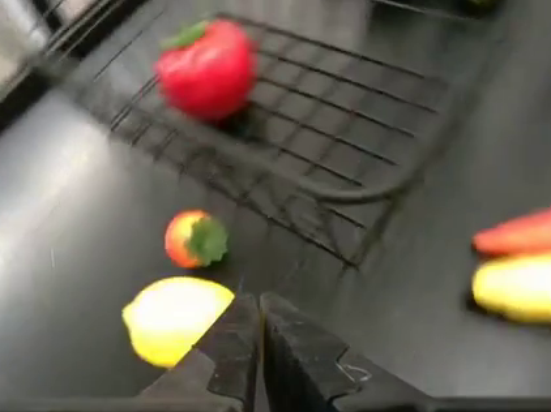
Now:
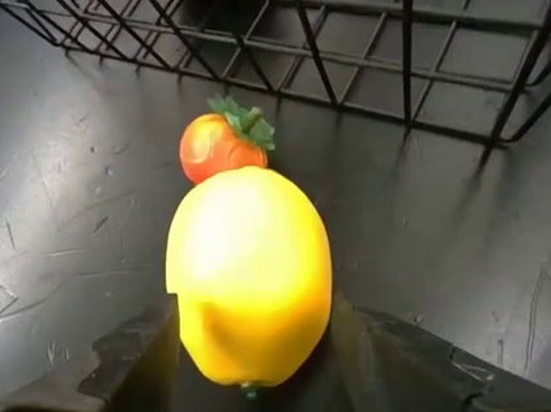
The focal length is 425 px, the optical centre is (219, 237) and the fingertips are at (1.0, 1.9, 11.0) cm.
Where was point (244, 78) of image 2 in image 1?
[220, 186]
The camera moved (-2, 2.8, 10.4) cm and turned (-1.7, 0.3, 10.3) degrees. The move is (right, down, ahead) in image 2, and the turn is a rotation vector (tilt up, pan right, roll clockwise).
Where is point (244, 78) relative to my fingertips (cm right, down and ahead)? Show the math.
Match in image 1: (220, 186)
Lens distortion: small
Without the rotation = (220, 186) rotated by (1.7, -0.3, -10.3) degrees = (207, 174)
Shift in y = 174 − 78 = 96 px
Pixels from centre = 174 − 237 = -63 px
Depth = (focal length × move down − pixels from centre × move ahead) / shift = (425 × 2.8 − (-63) × 10.4) / 96 = (1190 − (-655.2)) / 96 = 1845.2 / 96 = 19.2 cm
Right of the camera = (x − centre x) × depth / focal length = (244 − 219) × 19.2 / 425 = 1.1 cm
Down from the camera = (y − centre y) × depth / focal length = (78 − 237) × 19.2 / 425 = -7.2 cm
From the fingertips = (right, down, depth) − fingertips = (1.1, -7.2, 19.2) − (1.0, 1.9, 11.0) = (0.1, -9.1, 8.2) cm
Between the fingers? no
